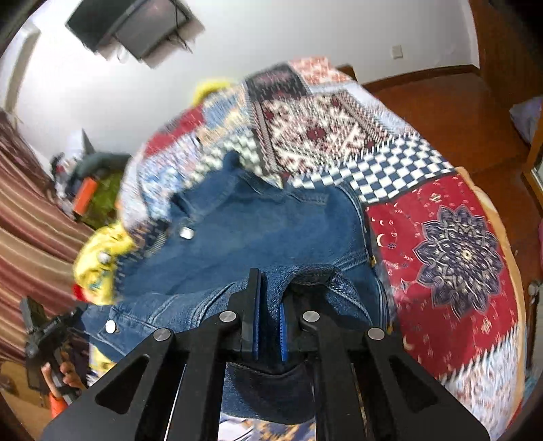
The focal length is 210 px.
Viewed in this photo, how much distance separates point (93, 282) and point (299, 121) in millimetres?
706

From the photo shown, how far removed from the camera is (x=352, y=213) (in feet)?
0.63

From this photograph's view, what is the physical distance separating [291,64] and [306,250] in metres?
0.60

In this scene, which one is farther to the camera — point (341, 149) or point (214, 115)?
point (214, 115)

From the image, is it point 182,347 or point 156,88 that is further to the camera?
point 156,88

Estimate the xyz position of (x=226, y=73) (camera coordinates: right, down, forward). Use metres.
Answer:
(-0.231, -0.917, 1.015)

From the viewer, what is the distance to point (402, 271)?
0.557ft

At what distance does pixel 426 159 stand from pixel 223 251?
0.30 m

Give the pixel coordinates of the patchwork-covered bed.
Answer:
[451, 237]

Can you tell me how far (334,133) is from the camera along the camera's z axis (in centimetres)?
34.1

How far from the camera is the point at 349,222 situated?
0.19 m

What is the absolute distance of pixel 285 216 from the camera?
0.778 feet

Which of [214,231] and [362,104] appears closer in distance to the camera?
[214,231]

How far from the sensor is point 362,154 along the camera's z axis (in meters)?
0.29

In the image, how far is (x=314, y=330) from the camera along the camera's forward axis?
0.07 meters

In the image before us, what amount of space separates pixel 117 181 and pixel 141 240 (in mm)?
1209

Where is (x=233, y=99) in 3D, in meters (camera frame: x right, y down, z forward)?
(-0.079, -0.320, 0.463)

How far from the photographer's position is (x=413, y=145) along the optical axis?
0.781 ft
